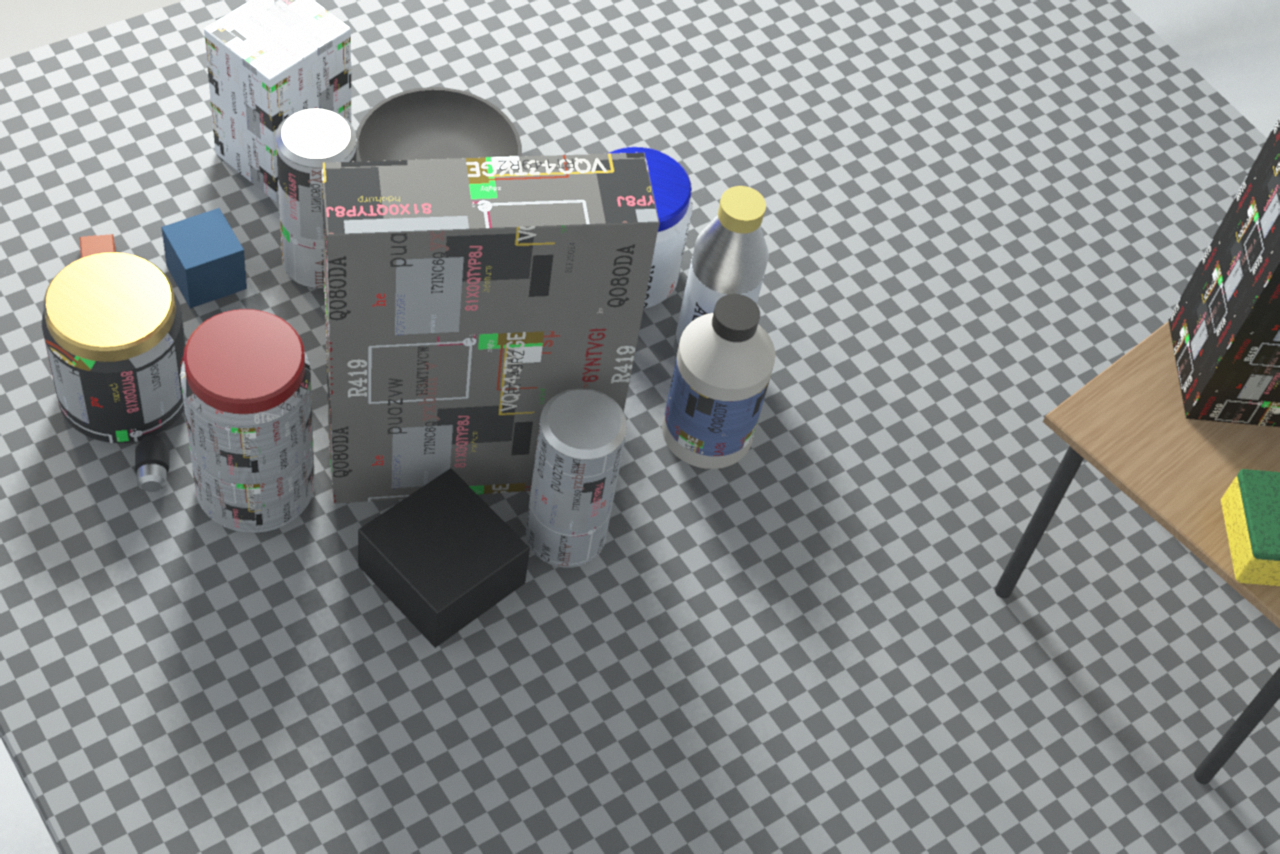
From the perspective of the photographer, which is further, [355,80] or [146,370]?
[355,80]

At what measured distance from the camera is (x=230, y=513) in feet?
3.995

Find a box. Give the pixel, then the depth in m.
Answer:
[474,309], 1.115 m

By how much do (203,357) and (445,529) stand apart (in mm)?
187

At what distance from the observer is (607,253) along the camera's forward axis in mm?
1092

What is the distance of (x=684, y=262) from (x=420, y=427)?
0.989 feet

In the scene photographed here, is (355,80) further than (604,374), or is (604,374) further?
(355,80)

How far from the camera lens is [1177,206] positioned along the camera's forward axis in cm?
151.4

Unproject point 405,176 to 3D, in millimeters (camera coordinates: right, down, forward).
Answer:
(-132, -141, 1074)

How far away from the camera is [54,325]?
1191 mm

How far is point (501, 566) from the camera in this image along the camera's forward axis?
1.195 metres

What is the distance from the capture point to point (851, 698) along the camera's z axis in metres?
1.221

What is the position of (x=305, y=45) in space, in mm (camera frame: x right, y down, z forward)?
(-233, -266, 1327)

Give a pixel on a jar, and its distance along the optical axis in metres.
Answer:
[249, 420], 1.137 metres

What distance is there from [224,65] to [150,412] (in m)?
0.262

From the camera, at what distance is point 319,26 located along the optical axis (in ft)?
4.395

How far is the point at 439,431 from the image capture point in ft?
3.973

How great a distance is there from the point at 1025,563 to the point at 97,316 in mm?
615

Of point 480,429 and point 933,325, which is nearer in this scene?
point 480,429
